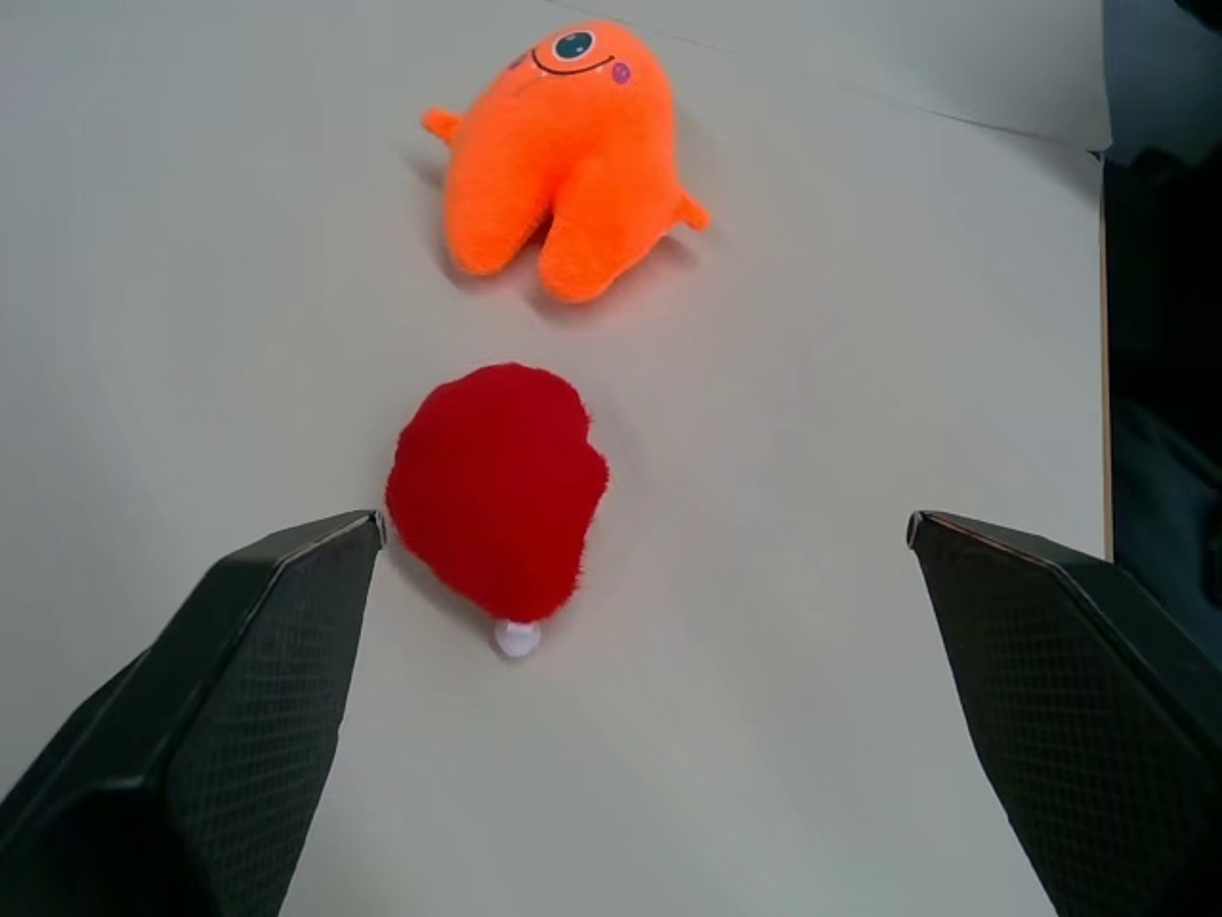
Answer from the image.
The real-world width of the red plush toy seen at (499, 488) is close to 6.5cm.
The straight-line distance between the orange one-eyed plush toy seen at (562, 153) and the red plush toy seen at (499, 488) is 13.4cm.
